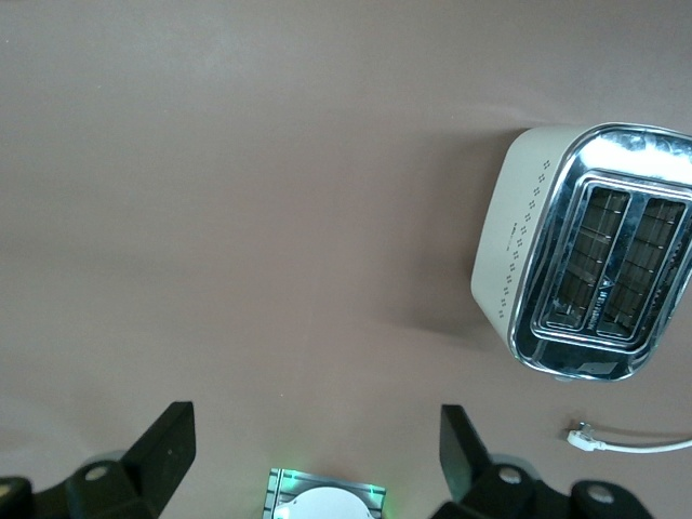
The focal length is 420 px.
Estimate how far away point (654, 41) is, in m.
0.492
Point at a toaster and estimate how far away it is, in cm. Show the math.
Pixel: (580, 278)
Endpoints: (572, 378), (592, 128)
Size in pixels = √((592 − 572)² + (378 − 128)²) = 251 px
Physical size ≈ 24.4 cm
Depth = focal length × physical size / size in pixels = 420 × 24.4 / 251 = 40.8 cm
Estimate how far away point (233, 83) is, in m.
0.518
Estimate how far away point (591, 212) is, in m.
0.415
